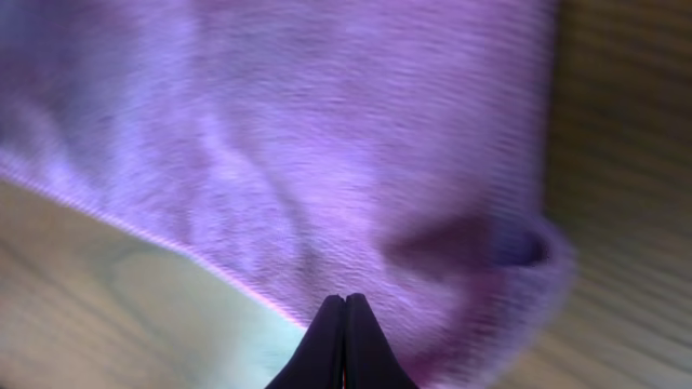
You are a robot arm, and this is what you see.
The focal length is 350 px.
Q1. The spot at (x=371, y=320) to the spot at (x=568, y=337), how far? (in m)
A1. 0.074 m.

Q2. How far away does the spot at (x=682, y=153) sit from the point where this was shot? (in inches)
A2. 3.3 in.

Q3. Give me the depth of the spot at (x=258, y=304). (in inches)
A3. 5.5 in.

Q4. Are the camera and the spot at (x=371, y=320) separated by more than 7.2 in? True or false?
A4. False.

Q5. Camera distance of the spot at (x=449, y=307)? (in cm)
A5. 11.4 cm.

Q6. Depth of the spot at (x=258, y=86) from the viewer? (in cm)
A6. 10.8 cm.

